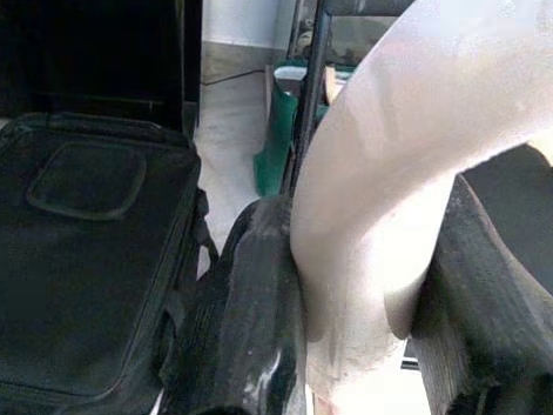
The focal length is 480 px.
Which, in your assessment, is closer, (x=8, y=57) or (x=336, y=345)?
(x=336, y=345)

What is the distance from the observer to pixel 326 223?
0.063 meters

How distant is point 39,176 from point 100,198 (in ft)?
0.368

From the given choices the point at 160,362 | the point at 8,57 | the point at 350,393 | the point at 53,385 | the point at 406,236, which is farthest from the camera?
the point at 8,57

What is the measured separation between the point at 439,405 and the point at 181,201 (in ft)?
2.424

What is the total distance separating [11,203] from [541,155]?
0.825 meters

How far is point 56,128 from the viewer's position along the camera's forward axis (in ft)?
2.751

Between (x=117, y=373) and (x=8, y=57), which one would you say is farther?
(x=8, y=57)

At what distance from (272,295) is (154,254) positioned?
654 mm

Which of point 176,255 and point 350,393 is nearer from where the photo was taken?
point 350,393

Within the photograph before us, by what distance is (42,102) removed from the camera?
98.0 cm

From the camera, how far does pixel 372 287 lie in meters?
0.067

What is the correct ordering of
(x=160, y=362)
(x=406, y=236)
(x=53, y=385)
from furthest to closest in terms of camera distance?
(x=160, y=362) > (x=53, y=385) > (x=406, y=236)

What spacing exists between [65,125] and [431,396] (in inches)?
35.27

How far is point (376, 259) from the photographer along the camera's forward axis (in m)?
0.063

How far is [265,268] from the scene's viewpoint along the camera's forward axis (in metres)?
0.067

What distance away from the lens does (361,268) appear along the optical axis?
0.064m

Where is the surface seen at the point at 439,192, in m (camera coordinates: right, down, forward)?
(0.020, -0.002, 0.057)

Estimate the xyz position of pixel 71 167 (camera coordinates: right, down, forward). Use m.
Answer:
(-0.352, -0.069, 0.790)

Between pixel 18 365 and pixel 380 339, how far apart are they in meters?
0.592

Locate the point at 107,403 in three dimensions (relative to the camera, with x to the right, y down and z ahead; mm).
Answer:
(-199, 230, 558)

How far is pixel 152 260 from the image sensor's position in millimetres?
680

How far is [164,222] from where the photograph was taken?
74.1 cm
